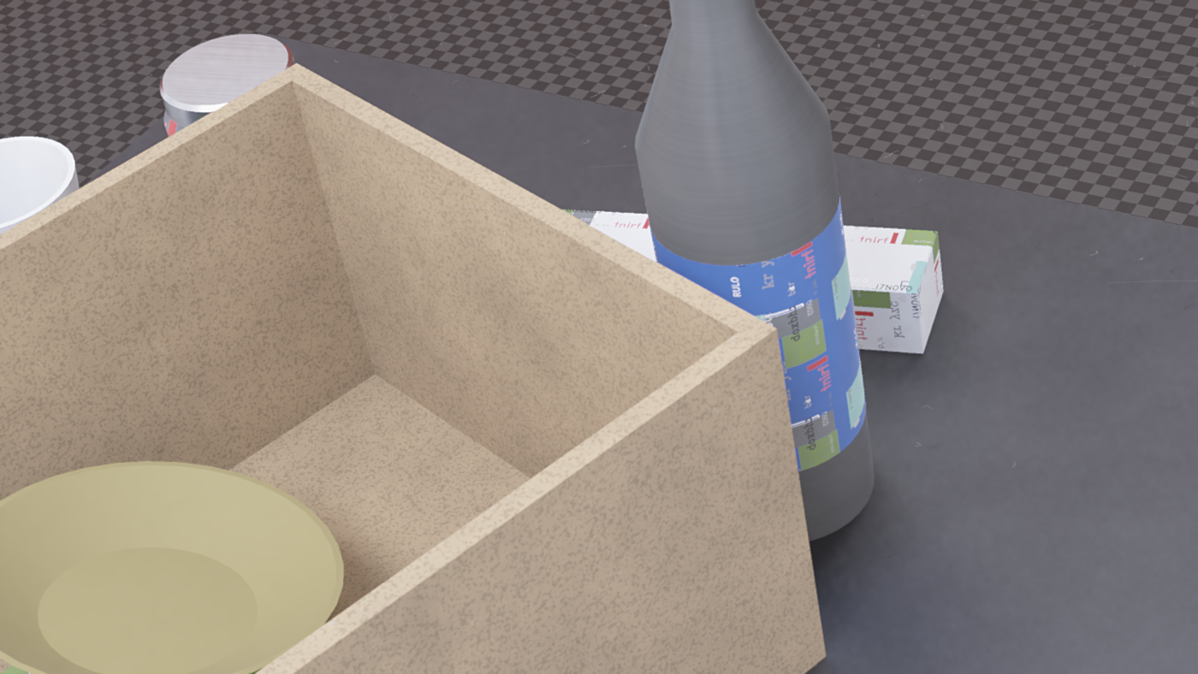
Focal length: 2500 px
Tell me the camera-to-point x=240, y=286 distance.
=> approx. 43.5 inches
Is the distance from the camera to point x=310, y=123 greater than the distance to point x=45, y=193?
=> no
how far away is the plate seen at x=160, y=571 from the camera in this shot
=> approx. 40.1 inches
